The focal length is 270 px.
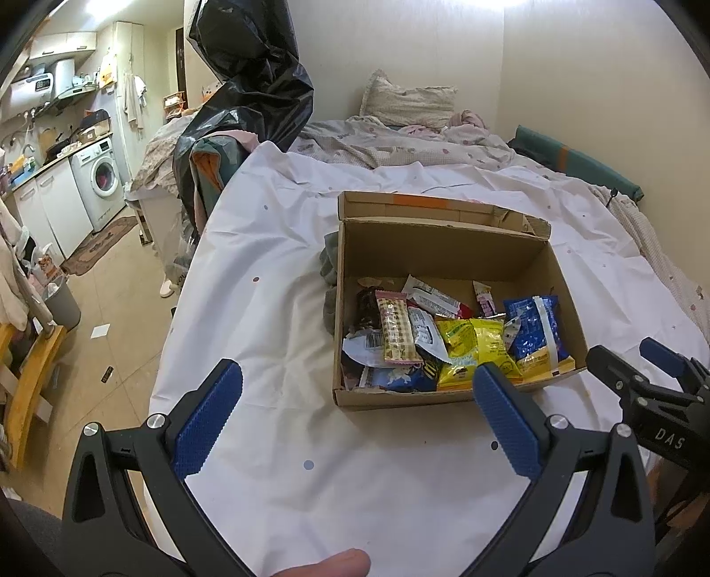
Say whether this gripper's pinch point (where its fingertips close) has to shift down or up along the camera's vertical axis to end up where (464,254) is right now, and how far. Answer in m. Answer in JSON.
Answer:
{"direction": "up", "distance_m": 0.074}

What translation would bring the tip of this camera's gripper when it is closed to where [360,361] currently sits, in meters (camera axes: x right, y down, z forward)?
(0.003, 0.037, 0.117)

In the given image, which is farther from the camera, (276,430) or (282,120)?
(282,120)

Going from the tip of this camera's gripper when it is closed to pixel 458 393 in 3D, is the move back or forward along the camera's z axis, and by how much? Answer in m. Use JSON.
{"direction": "forward", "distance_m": 0.085}

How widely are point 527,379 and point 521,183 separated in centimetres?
73.6

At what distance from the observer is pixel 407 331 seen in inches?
10.34

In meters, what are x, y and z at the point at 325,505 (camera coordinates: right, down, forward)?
(-0.029, 0.204, 0.191)

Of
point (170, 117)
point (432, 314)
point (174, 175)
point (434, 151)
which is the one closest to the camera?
point (432, 314)

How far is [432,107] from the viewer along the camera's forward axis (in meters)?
1.349

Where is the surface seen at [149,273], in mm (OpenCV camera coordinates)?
(-1143, -64, 1189)

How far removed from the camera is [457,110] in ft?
4.769

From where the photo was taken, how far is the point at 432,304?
1.110 feet

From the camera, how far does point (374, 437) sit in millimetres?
247

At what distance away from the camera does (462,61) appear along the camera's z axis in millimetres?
1228

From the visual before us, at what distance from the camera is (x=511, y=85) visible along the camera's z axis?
4.124ft

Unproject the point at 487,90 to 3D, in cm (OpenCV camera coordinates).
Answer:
(89.7, -133.2, 136.8)

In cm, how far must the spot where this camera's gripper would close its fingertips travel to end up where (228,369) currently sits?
6.1

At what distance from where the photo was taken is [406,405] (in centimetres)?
27.3

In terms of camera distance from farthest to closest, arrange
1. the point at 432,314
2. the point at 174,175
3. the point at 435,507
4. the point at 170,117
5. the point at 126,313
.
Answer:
1. the point at 170,117
2. the point at 126,313
3. the point at 174,175
4. the point at 432,314
5. the point at 435,507

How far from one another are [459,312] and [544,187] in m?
0.688

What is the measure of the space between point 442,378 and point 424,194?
584 mm

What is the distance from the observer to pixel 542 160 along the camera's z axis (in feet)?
3.565

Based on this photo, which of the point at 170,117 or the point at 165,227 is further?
the point at 170,117

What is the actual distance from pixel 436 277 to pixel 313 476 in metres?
0.299

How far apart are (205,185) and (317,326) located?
40.1 cm

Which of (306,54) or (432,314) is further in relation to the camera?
(306,54)
